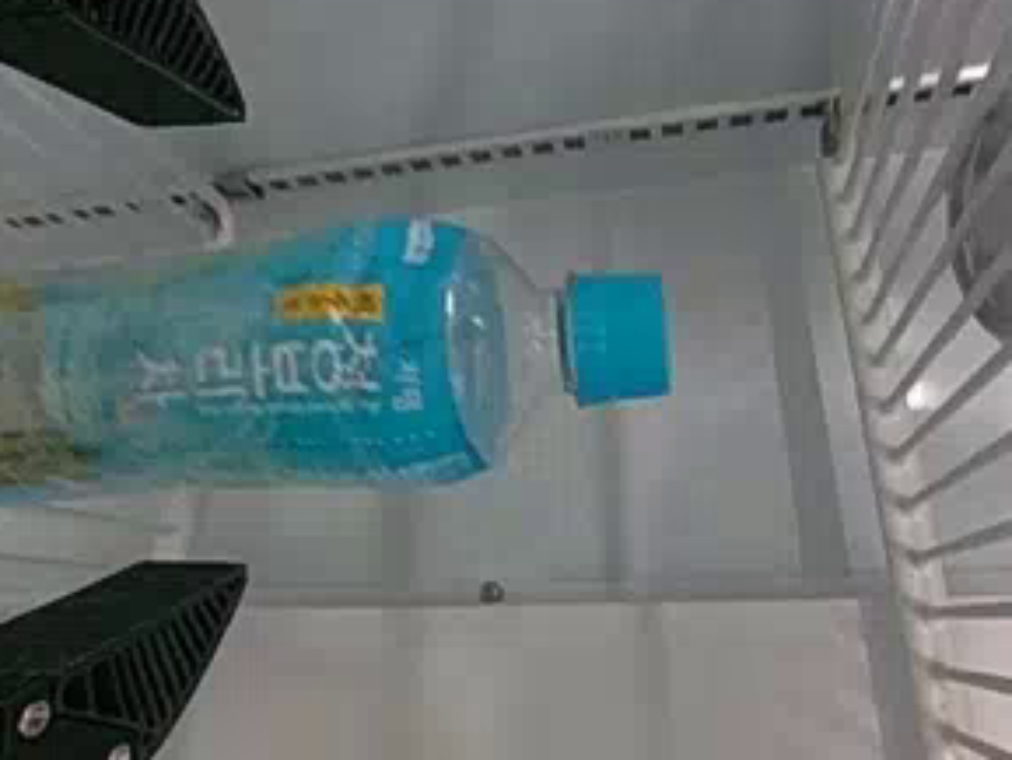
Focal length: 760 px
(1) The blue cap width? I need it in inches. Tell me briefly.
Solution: Side to side, the width of the blue cap is about 0.9 inches.
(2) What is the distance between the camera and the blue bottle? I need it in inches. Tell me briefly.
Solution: The depth of the blue bottle is 6.4 inches.
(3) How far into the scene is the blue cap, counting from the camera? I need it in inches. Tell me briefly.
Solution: In camera coordinates, the blue cap has a depth of 6.6 inches.
